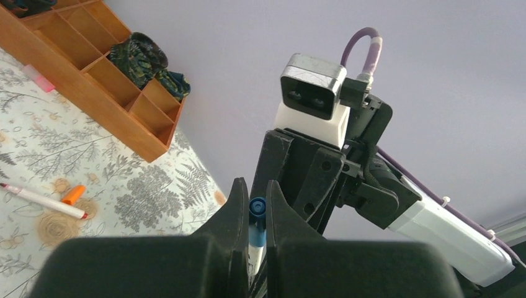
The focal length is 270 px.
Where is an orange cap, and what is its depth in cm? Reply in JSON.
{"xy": [75, 192], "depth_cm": 32.2}
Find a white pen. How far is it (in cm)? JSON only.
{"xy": [55, 205], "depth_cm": 29.6}
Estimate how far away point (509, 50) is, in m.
0.553
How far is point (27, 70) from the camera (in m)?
0.358
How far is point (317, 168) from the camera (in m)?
0.194
